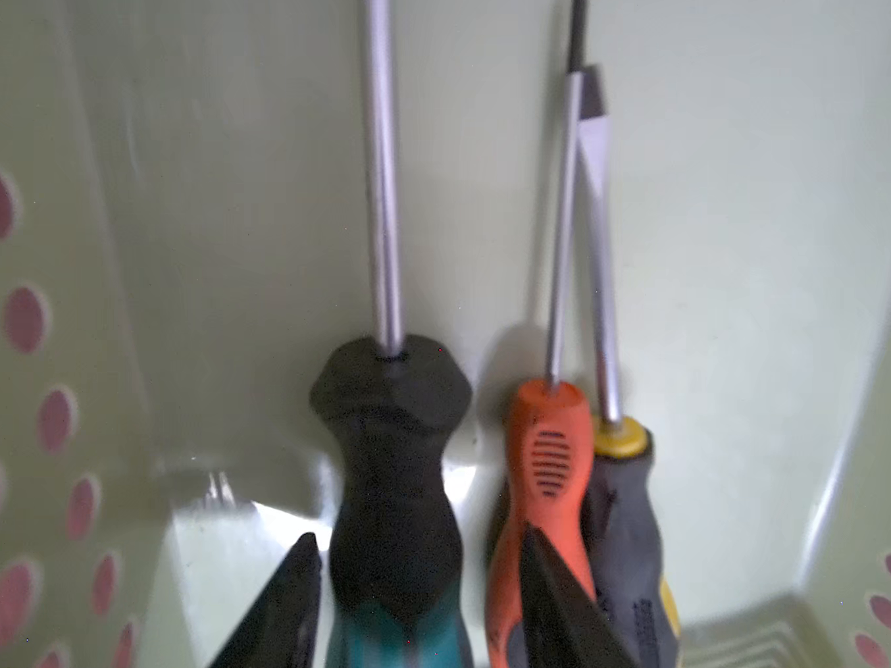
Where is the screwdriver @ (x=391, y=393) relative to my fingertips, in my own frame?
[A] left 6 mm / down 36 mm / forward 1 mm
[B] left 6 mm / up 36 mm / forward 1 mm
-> [B] left 6 mm / up 36 mm / forward 1 mm
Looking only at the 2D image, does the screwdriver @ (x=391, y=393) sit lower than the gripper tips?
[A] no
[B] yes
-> [A] no
